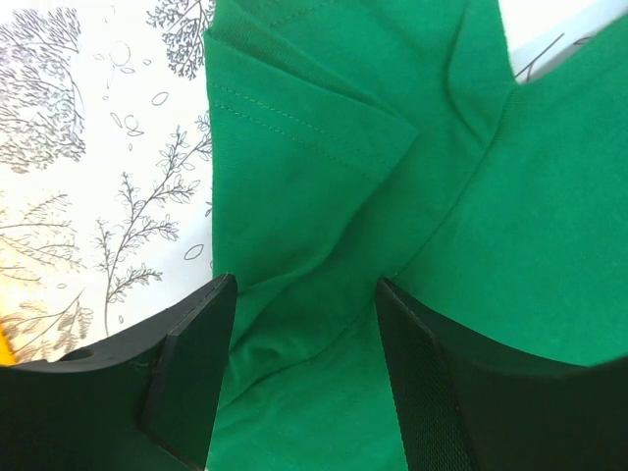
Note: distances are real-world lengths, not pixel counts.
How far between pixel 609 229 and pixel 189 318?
0.464ft

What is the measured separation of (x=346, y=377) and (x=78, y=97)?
0.527 ft

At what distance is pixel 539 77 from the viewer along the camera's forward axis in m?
0.122

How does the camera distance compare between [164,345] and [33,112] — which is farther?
[33,112]

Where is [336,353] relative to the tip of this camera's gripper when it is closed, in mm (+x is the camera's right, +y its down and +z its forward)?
(14, 31, 14)

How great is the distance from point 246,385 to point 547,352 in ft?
0.409

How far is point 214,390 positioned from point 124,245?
86 mm

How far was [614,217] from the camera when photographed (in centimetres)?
13.0

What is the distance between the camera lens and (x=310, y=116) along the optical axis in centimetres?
13.5

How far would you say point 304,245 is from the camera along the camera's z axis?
0.149m

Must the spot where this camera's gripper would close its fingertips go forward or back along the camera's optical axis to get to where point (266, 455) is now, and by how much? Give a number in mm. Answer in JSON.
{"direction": "forward", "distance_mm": 35}

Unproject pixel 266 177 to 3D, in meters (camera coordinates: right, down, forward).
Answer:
(-0.015, -0.023, 0.143)

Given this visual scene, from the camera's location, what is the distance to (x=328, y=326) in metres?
0.160

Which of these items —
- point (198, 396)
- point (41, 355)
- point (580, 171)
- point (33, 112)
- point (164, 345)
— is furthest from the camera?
point (41, 355)

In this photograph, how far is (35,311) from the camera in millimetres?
193

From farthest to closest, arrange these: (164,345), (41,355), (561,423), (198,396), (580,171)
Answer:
(41,355), (580,171), (198,396), (164,345), (561,423)

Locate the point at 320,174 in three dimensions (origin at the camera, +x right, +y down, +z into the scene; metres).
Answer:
(0.005, -0.024, 0.140)

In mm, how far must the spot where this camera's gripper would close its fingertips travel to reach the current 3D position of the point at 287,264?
11

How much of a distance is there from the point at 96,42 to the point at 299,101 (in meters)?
0.083

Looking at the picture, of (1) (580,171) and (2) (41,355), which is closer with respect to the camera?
(1) (580,171)

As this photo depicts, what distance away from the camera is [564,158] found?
0.126m

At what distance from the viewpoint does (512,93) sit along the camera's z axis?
0.404 feet

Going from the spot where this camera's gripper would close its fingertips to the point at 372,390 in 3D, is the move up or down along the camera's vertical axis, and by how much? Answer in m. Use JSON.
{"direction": "down", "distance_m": 0.047}

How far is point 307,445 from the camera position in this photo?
179 millimetres

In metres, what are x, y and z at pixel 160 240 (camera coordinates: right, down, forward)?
(-0.063, 0.001, 0.166)

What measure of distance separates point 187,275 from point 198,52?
0.090 m

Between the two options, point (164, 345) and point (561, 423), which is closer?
point (561, 423)
